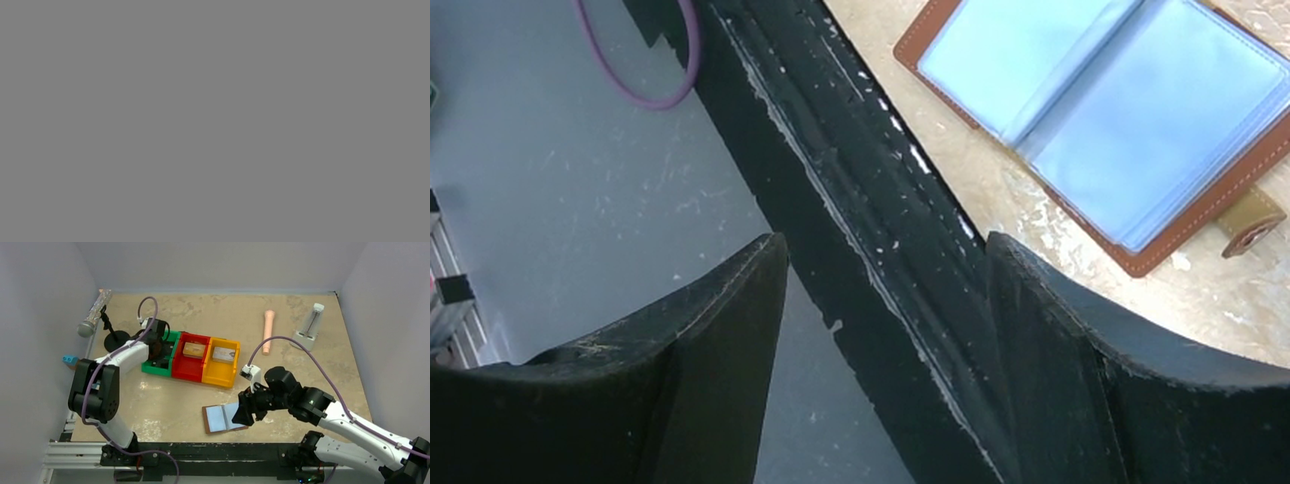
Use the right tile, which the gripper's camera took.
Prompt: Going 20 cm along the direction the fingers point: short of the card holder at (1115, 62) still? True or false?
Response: False.

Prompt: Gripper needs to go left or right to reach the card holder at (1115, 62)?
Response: right

